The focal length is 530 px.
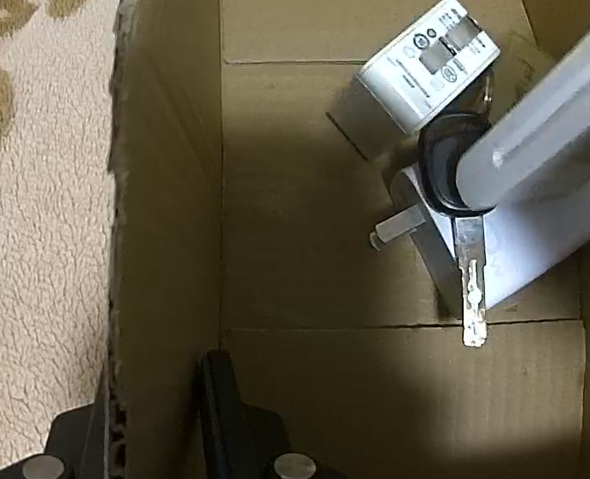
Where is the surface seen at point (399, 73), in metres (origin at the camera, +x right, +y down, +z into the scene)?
(0.030, -0.044, 0.138)

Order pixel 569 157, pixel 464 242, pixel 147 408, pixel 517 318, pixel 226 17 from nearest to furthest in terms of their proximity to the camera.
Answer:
pixel 147 408 < pixel 569 157 < pixel 464 242 < pixel 517 318 < pixel 226 17

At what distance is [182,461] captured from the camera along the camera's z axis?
0.102m

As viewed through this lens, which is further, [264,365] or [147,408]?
[264,365]

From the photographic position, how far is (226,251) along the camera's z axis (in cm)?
17.3

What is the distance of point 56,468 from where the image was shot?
0.070 metres

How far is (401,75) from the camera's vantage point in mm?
138

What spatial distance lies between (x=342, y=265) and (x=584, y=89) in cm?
10.0

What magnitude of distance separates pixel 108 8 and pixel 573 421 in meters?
0.261

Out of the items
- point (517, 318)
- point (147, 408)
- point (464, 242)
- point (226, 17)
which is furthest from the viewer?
point (226, 17)

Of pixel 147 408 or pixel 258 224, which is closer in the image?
pixel 147 408

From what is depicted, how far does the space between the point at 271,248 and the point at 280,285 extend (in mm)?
13

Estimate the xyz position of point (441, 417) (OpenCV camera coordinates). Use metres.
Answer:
(0.051, 0.058, 0.166)

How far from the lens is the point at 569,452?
0.165 metres

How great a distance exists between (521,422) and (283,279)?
100 mm

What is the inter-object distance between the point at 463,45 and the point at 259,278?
0.097 meters

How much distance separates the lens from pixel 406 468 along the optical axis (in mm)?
162

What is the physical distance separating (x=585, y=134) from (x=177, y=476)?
11.2 cm

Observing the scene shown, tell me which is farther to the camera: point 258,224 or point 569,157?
point 258,224

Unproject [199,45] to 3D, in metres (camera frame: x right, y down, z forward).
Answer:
(-0.025, -0.054, 0.137)

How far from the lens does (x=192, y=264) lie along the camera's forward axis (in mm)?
122

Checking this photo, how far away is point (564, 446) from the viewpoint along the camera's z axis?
0.165 m

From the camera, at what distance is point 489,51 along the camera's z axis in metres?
0.141
